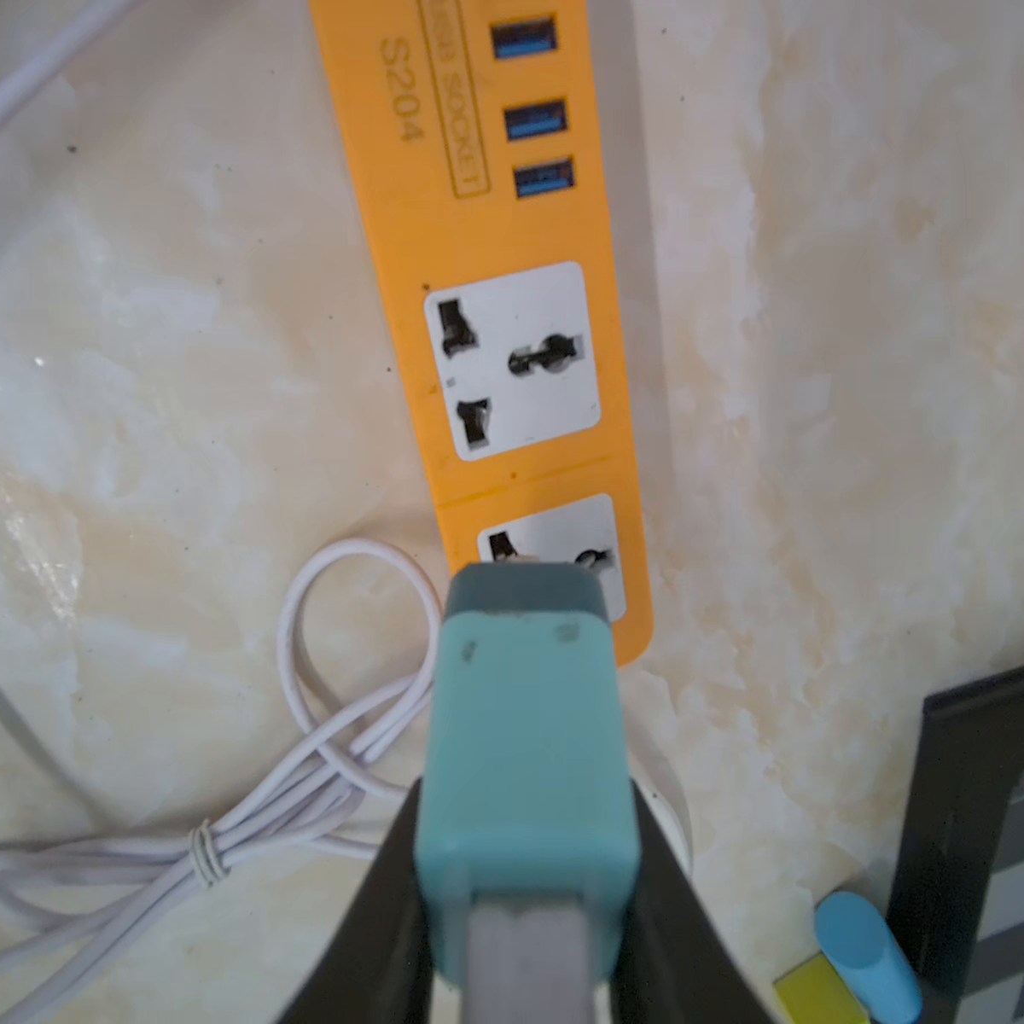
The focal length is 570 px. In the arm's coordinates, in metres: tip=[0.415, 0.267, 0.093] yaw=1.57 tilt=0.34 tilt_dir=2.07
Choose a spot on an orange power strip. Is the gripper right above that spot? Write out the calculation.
Orange power strip: at (462, 87)
Where the gripper would land: (446, 599)
Gap right in the picture: about 0.001 m
Gap up in the picture: about 0.111 m
Picture right, in the arm's axes = (cos(yaw), sin(yaw)) = (cos(1.57), sin(1.57)) = (0.001, 1.000)
Picture up, in the arm's axes = (-sin(yaw), cos(yaw)) = (-1.000, 0.001)
Move = gap right * picture right + gap up * picture up = 0.001 * (0.001, 1.000) + 0.111 * (-1.000, 0.001) = (-0.111, 0.001) m
Target = tip + move = (0.415, 0.267) + (-0.111, 0.001) = (0.304, 0.268) m
Length of the move = sqrt((-0.111)^2 + 0.001^2) = 0.111 m
Lined up (within 0.02 m)? 0.111 >= 0.02, so no
